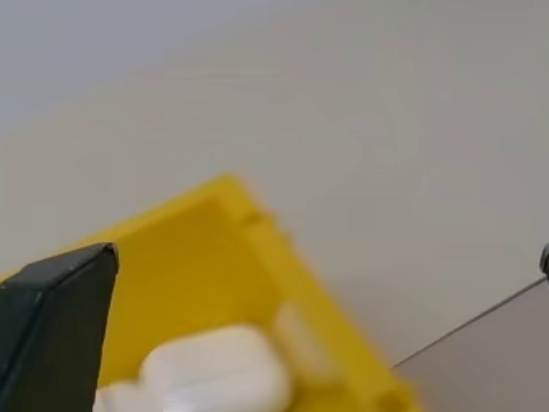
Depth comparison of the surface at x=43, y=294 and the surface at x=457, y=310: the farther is the surface at x=457, y=310.
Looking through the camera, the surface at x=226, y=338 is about 24 centimetres away.
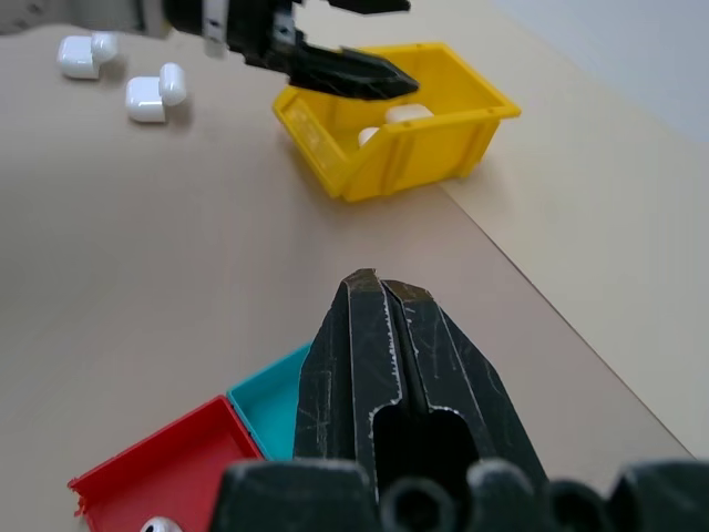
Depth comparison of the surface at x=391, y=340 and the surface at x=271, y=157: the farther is the surface at x=271, y=157.
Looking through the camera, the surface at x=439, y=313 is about 7 centimetres away.
